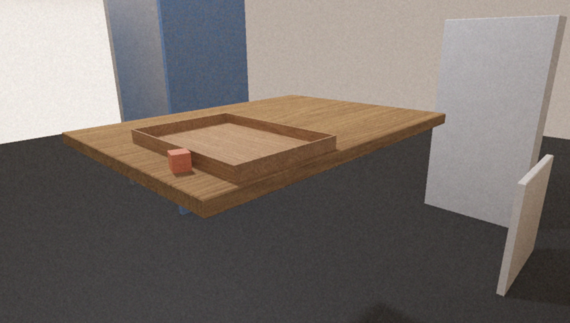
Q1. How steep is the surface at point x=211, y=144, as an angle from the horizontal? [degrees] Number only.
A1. 0

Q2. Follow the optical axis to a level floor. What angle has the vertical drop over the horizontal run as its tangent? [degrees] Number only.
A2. 18

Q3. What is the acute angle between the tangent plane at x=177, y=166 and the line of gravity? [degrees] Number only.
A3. 0

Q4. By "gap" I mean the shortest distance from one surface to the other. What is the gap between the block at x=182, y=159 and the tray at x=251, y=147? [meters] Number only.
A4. 0.004

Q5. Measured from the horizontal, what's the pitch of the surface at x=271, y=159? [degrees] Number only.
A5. 89

